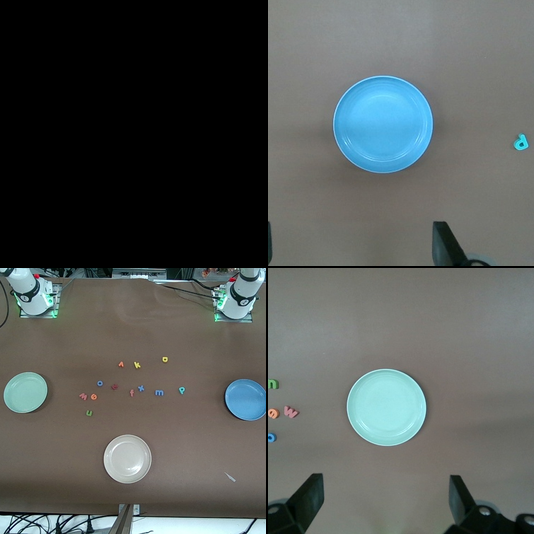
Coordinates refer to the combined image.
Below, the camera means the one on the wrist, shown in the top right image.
Seen from the camera, the point at (324,133) lies at a depth of 556 mm.
The scene depth at the blue plate at (382,123) is 556 mm.
Measured from the camera, the point at (393,216) is 613 mm away.
The straight-line distance between the blue plate at (382,123) and the point at (410,146) is 74 mm.
Looking through the camera, the point at (338,112) is about 530 mm away.
The 3D distance between the point at (338,112) and the point at (393,216) comes to 261 mm.
